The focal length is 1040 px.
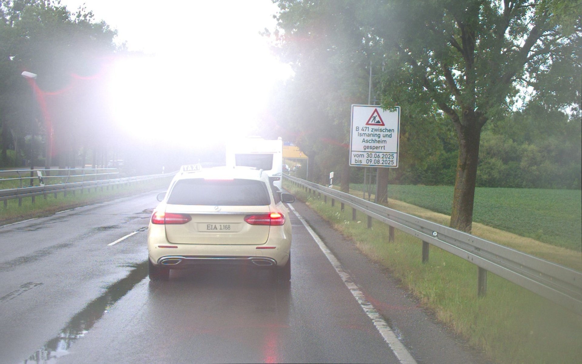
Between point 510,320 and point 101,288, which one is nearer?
point 510,320

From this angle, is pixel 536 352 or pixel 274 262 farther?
pixel 274 262

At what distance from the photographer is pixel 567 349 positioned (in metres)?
8.38

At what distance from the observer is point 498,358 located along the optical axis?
8007 millimetres

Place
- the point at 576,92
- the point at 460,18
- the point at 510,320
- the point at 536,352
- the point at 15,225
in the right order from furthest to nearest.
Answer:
the point at 460,18
the point at 15,225
the point at 576,92
the point at 510,320
the point at 536,352

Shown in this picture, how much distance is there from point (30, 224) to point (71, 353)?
18073mm

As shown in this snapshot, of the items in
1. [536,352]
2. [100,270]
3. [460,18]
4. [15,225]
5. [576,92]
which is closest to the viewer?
[536,352]

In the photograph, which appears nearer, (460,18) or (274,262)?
(274,262)

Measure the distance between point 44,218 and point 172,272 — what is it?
1717 cm

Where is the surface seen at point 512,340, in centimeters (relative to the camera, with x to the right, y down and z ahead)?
(187, 135, 871)

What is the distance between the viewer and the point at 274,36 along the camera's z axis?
48.8 m

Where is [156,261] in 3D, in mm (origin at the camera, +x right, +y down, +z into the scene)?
(-1613, 1007, 12635)

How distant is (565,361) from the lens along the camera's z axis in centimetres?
761

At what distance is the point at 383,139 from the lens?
42296 millimetres

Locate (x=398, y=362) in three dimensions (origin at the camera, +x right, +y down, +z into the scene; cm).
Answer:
(85, 142, 809)

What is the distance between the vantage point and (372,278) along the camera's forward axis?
555 inches

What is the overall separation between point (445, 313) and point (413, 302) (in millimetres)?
1110

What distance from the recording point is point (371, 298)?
12.0 m

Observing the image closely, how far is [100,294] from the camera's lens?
12.1 metres

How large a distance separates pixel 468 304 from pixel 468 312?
1.34 feet

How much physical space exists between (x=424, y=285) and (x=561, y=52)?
13453 millimetres

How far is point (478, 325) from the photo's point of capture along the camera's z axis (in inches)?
375

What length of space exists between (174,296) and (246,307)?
33.6 inches
